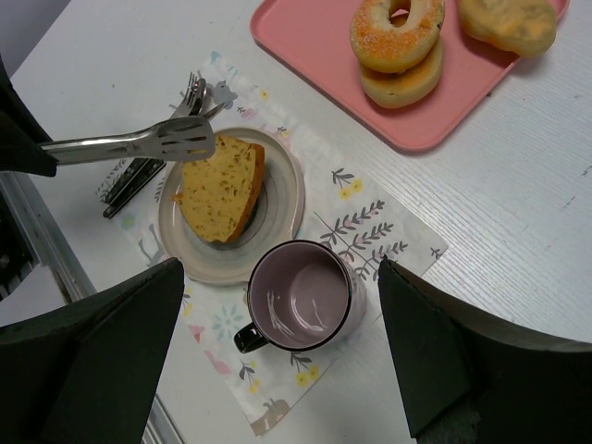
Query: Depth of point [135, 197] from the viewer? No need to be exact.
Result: That's 49cm.
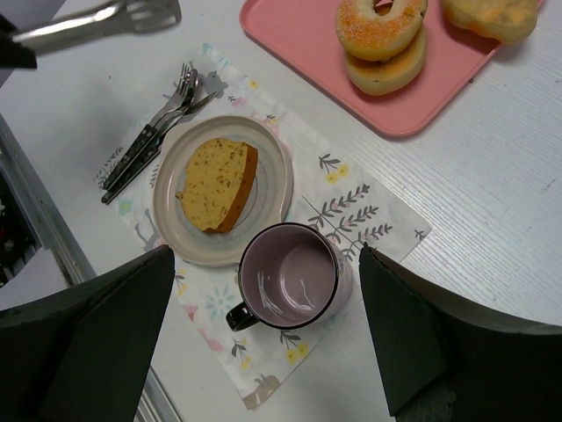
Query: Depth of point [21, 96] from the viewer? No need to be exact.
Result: That's 65cm.
